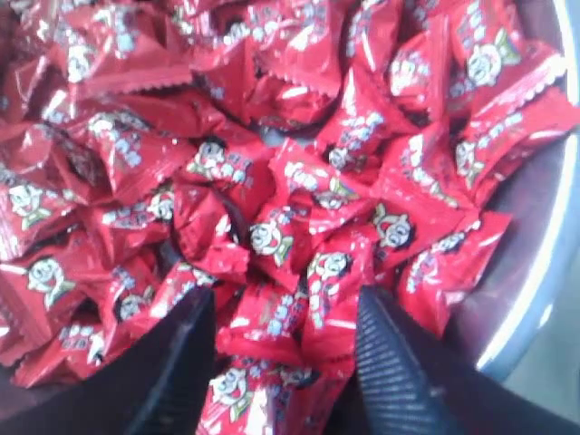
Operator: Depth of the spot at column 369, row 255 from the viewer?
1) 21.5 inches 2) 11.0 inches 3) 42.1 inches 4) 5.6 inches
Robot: 4
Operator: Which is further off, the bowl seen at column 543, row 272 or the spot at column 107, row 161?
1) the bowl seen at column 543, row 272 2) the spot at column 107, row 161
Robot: 2
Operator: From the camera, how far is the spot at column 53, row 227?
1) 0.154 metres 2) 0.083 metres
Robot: 1
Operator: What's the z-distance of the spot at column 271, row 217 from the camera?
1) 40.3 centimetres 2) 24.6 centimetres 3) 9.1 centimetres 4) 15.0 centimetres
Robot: 4
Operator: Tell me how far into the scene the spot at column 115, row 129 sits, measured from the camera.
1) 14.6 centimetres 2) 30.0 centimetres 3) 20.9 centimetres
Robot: 1
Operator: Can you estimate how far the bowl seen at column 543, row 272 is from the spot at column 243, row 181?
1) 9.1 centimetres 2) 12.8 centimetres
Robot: 1
